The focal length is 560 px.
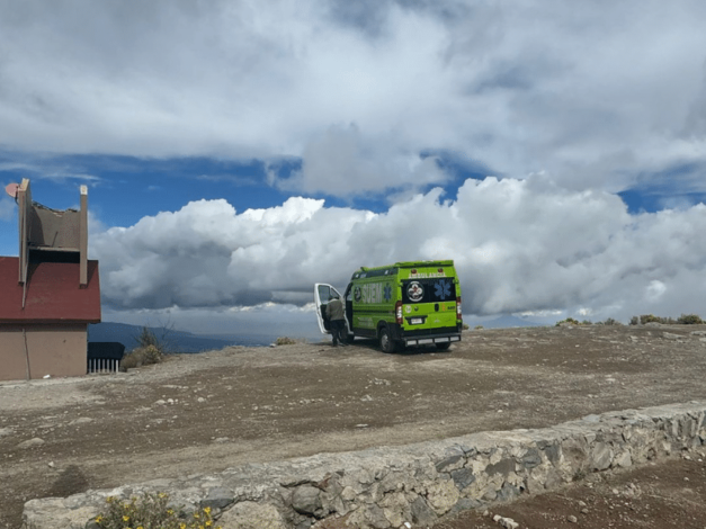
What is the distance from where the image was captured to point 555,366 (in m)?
14.5

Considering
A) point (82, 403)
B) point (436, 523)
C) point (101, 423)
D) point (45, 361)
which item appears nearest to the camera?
point (436, 523)

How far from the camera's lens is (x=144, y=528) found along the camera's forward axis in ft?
13.0

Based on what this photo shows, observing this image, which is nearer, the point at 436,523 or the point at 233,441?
the point at 436,523

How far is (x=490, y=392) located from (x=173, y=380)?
7.10 m

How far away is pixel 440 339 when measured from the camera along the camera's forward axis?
1711 centimetres

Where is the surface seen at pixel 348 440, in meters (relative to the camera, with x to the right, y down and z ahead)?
(-0.05, 2.12, 6.78)

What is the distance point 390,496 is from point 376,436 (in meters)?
1.83

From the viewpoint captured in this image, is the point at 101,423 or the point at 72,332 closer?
the point at 101,423

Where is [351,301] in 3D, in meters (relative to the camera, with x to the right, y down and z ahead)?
(-0.02, 1.31, 20.12)

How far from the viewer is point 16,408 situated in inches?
382

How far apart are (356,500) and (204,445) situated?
8.39 ft

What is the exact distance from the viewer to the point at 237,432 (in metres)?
7.49

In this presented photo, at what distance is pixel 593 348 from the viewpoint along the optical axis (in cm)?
1802

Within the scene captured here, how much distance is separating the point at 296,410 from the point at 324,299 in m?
11.6

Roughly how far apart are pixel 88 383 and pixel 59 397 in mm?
2328

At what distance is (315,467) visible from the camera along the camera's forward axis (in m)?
5.00

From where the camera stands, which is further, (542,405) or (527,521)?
(542,405)

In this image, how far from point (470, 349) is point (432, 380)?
646cm

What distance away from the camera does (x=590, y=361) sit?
1509 centimetres

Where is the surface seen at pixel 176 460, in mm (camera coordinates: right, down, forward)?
(-1856, 2074, 6053)

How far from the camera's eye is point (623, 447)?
6802 mm

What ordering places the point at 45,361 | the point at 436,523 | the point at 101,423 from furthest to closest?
the point at 45,361
the point at 101,423
the point at 436,523
